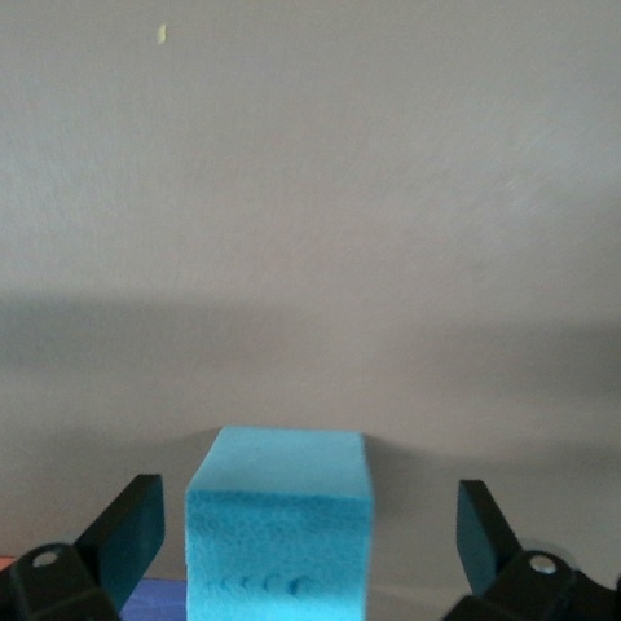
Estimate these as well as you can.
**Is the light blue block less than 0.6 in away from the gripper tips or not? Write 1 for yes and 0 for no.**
0

